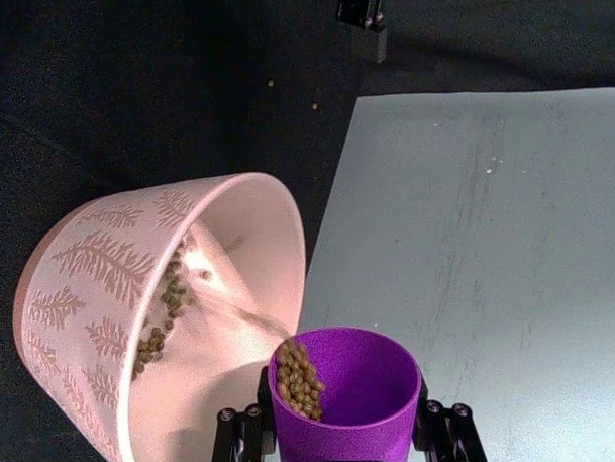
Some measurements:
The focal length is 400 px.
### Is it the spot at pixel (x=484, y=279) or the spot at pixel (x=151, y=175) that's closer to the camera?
The spot at pixel (x=151, y=175).

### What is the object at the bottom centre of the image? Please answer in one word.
Cup

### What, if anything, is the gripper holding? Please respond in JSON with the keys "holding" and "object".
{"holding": true, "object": "purple cup"}

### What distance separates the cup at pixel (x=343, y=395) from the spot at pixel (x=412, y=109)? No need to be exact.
Around 76 cm.

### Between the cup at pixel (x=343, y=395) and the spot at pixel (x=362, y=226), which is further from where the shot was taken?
The spot at pixel (x=362, y=226).

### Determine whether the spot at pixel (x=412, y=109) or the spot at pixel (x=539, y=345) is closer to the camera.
The spot at pixel (x=539, y=345).

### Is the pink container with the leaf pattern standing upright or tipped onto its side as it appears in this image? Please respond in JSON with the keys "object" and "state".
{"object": "pink container with leaf pattern", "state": "tipped onto its side"}

